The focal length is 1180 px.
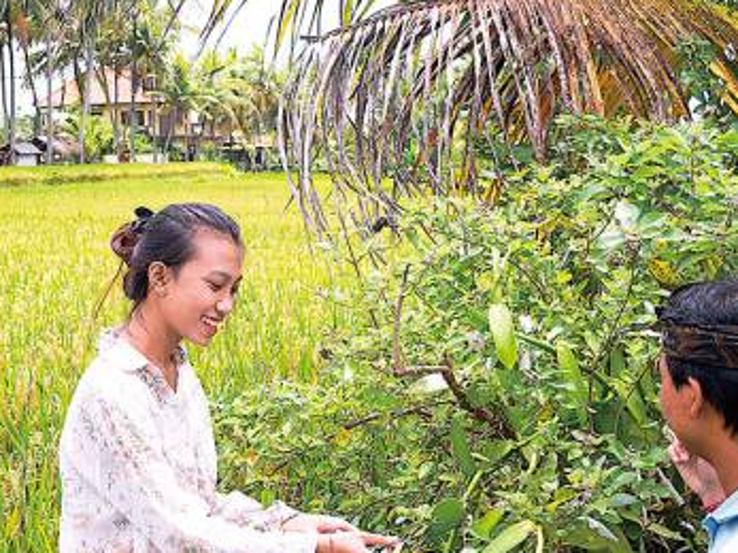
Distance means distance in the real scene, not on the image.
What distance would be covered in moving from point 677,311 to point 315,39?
4.87ft

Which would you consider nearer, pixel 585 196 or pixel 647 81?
pixel 585 196

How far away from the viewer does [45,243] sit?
31.4 ft

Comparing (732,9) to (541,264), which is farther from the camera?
(732,9)

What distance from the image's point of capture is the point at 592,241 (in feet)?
5.95

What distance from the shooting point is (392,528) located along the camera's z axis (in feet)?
6.66

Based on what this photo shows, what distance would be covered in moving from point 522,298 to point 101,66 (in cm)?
4211

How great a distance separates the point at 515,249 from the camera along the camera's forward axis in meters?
1.82

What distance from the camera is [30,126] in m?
63.2

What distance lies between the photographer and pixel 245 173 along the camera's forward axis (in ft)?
111

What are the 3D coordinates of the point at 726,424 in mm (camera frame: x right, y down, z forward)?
(362, 150, 1184)

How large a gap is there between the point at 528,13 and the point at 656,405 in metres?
0.94

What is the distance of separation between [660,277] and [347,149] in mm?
757

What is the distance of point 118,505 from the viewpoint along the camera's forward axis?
1538 mm

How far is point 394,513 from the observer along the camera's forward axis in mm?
2029

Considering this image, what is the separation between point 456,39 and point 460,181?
321 millimetres

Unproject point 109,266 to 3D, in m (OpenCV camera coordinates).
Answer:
(-1.72, -0.06, 7.87)

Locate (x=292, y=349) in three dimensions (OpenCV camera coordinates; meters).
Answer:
(-0.30, 0.29, 4.63)

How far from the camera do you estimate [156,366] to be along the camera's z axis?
160cm

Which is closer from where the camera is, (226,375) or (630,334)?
(630,334)

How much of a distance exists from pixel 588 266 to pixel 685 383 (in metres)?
0.86

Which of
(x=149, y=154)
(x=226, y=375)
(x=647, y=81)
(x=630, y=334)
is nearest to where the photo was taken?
(x=630, y=334)

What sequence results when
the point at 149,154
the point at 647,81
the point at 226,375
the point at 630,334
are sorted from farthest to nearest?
the point at 149,154 → the point at 226,375 → the point at 647,81 → the point at 630,334
